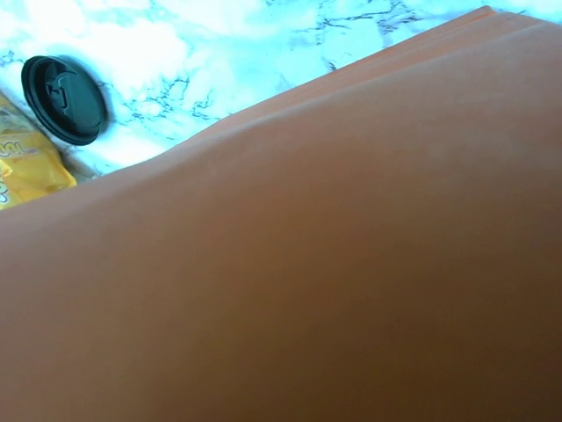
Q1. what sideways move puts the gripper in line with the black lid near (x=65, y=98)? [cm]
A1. left 22.4 centimeters

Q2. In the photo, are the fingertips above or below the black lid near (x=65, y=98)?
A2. below

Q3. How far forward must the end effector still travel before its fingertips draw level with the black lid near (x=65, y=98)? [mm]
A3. ~248 millimeters

